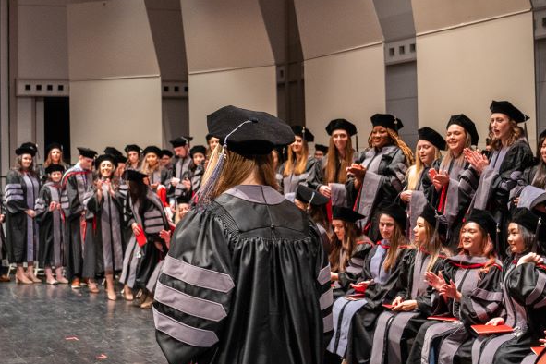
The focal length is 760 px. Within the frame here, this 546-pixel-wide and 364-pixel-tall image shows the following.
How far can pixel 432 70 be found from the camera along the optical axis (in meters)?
8.61

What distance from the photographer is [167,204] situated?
29.7ft

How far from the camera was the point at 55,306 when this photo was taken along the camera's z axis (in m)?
8.56

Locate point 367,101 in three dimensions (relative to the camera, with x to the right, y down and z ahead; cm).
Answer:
(117, -101, 961)

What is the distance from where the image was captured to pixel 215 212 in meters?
2.24

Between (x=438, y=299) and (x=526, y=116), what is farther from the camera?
(x=526, y=116)

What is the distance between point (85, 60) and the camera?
1277 centimetres

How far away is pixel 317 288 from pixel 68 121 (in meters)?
13.1

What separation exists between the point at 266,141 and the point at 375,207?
15.3 feet

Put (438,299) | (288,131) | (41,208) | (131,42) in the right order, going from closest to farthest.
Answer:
1. (288,131)
2. (438,299)
3. (41,208)
4. (131,42)

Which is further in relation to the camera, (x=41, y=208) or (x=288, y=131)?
(x=41, y=208)

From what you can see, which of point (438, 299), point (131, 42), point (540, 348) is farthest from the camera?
point (131, 42)

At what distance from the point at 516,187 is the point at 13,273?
822 cm

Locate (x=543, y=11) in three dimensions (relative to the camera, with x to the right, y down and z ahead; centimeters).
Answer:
(292, -185, 847)

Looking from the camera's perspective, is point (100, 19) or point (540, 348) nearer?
point (540, 348)

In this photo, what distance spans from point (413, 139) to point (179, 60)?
6.07 metres

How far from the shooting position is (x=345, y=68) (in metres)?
9.89

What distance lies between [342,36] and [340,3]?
42cm

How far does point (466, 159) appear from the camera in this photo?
20.1 feet

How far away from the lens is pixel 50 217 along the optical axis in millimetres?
10283

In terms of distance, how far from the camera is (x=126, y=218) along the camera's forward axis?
951 centimetres

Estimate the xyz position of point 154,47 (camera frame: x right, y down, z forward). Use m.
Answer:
(-2.17, -2.46, 13.72)

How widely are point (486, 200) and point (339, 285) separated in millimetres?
1294
